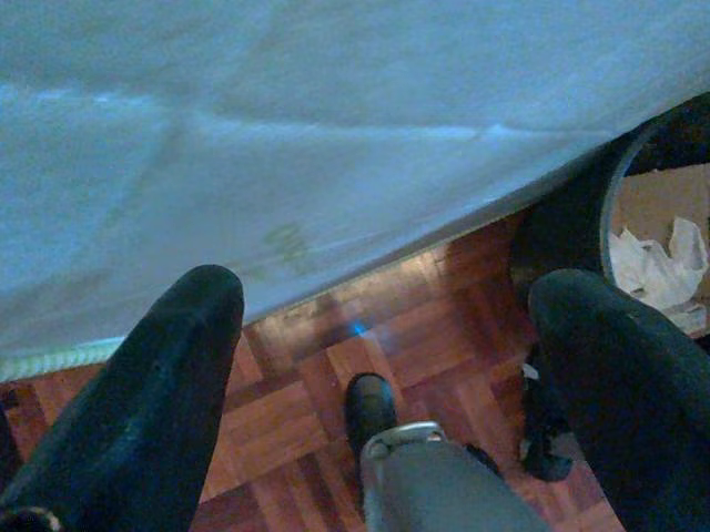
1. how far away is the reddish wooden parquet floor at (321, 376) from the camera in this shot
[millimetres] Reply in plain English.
The reddish wooden parquet floor at (321, 376) sits 626 millimetres from the camera.
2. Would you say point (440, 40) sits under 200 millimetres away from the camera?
yes
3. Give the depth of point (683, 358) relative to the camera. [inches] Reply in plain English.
The distance from the camera to point (683, 358) is 2.5 inches.
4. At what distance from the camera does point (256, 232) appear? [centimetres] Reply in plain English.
The distance between the lens and point (256, 232) is 17.7 centimetres.
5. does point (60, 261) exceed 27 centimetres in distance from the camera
no
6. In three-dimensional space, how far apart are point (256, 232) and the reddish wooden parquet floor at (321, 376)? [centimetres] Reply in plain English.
The estimated distance from the reddish wooden parquet floor at (321, 376) to point (256, 232) is 48.0 centimetres.
